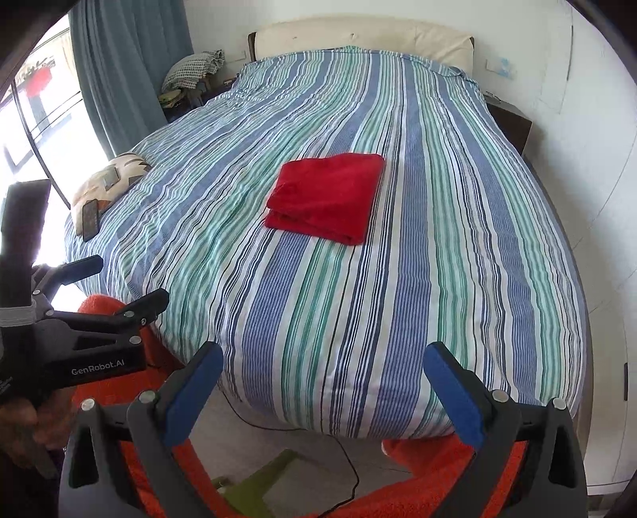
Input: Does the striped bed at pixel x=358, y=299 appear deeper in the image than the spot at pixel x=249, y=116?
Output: no
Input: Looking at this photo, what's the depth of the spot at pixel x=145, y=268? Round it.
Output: 42 cm or so.
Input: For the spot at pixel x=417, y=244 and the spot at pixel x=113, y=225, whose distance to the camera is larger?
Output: The spot at pixel x=113, y=225 is farther.
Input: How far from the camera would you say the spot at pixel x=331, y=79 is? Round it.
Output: I'd estimate 109 cm.
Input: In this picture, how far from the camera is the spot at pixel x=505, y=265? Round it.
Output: 34 cm, roughly.
